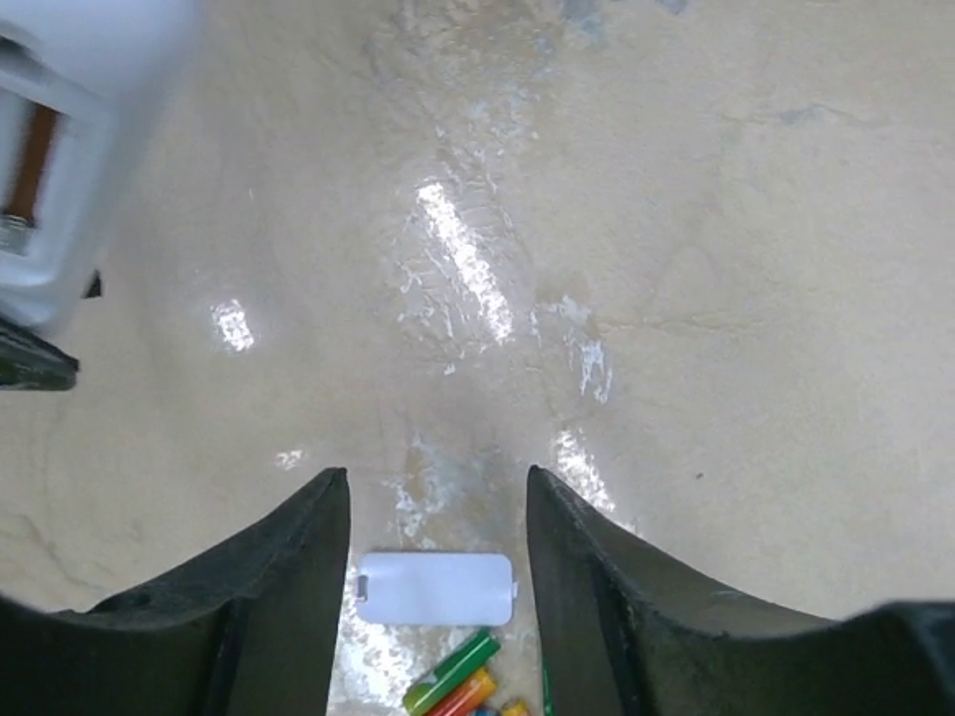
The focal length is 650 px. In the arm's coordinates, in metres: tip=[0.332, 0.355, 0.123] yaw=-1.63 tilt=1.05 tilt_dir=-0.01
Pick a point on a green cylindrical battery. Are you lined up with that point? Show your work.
Green cylindrical battery: at (471, 656)
Where the gripper would land if it went straight down: (465, 497)
Offset right in the image ≈ 0.003 m
Offset up in the image ≈ -0.060 m
Image right, in the arm's axes = (cos(yaw), sin(yaw)) = (cos(-1.63), sin(-1.63)) = (-0.059, -0.998)
Image up, in the arm's axes = (-sin(yaw), cos(yaw)) = (0.998, -0.059)
Move = offset right × image right + offset up × image up = 0.003 × (-0.059, -0.998) + (-0.060) × (0.998, -0.059) = (-0.060, 0.001) m
Goal = tip + move = (0.332, 0.355) + (-0.060, 0.001) = (0.272, 0.356) m
Distance to move = √((-0.060)² + 0.001²) = 0.060 m
Lined up (within 0.02 m)? 0.060 ≥ 0.02, so no
